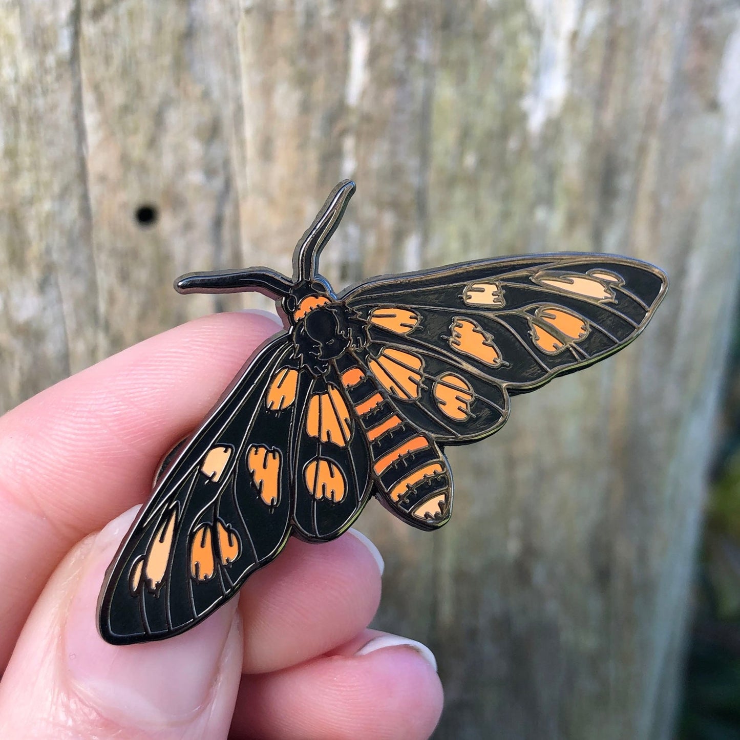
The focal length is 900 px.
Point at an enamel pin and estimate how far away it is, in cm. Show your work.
Pixel: (356, 411)
Edge pixels: (98, 602), (635, 260)
Span in the image = √((635 - 98)² + (602 - 260)²) = 637 px
Physical span ≈ 5.0 cm
Distance from the camera = focal length · physical span / span in the image = 900 · 5.0 / 637 = 7.1 cm
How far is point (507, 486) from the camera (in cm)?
10.3
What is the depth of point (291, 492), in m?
0.07
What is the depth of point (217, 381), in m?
0.08
